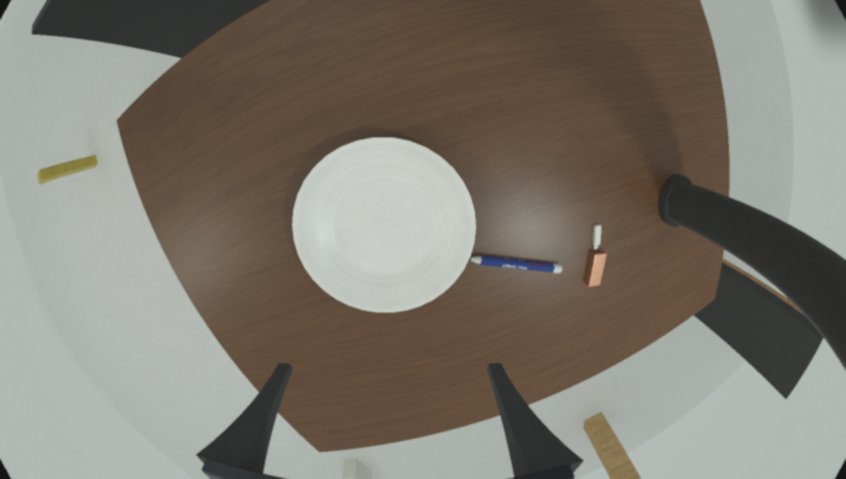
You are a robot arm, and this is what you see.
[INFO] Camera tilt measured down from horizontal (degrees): 69 degrees
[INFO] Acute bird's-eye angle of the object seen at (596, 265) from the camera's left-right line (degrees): 88 degrees
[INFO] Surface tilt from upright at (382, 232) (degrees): 90 degrees
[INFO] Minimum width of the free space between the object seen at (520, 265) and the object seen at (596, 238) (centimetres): 6.1 cm
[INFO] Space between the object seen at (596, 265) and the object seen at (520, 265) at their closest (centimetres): 5.5 cm
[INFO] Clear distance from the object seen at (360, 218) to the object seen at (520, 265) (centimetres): 1.8 cm
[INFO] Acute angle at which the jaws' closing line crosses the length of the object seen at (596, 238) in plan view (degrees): 81 degrees
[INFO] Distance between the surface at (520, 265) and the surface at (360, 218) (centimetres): 21.7 cm
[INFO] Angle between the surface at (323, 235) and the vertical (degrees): 68 degrees
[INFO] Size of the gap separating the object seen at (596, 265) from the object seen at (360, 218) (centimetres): 19.7 cm
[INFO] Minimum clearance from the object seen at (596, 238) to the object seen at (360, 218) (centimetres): 19.1 cm
